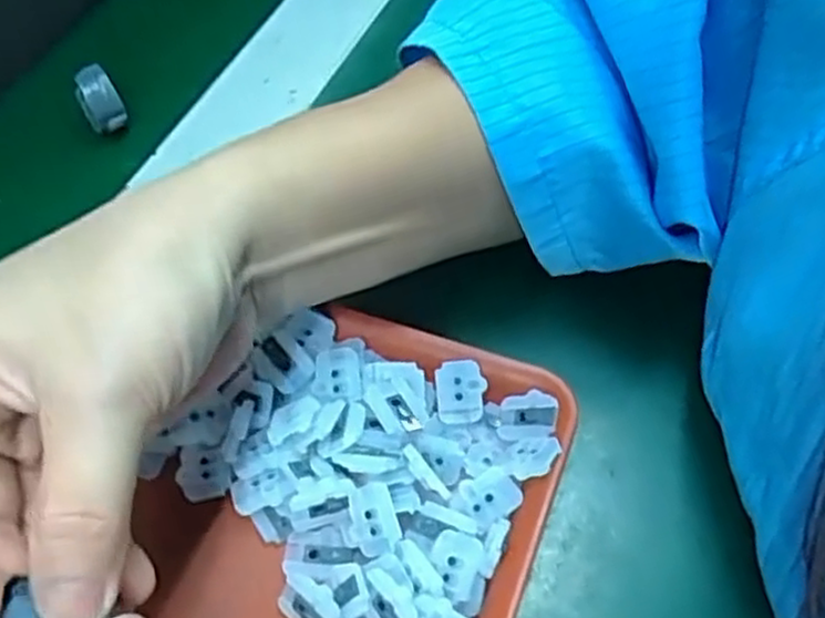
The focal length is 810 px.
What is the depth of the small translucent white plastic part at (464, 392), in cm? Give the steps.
Opposite edges: (461, 359), (461, 424)
Real size ≈ 2.3 cm
Size in the image = 424 − 359 = 65 px
Distance = focal length × real size / size in the image = 810 × 2.3 / 65 = 28.7 cm
